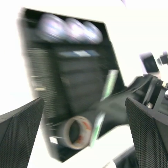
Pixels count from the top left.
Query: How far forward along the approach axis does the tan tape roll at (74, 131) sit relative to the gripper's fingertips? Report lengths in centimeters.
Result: Approximately 7.5 centimeters
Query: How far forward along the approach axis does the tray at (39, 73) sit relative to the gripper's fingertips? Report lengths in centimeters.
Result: Approximately 19.8 centimeters
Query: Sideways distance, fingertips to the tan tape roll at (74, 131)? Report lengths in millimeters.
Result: Left: 35 millimeters
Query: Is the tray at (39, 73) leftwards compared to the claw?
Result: Yes
